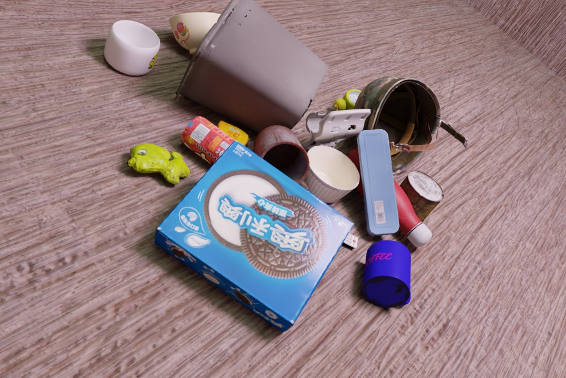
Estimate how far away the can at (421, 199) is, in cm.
110.8
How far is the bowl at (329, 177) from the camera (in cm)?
101.4
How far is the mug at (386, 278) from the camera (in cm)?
90.0
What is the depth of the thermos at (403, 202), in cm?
105.4
